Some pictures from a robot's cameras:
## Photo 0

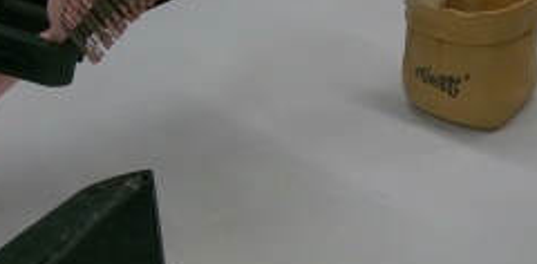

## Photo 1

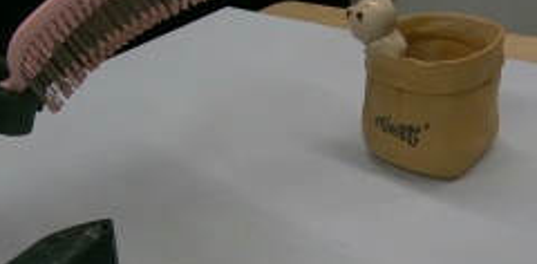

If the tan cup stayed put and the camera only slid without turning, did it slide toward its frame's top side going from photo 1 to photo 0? no
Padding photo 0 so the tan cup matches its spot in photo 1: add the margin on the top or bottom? top
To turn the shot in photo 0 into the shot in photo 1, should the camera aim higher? yes
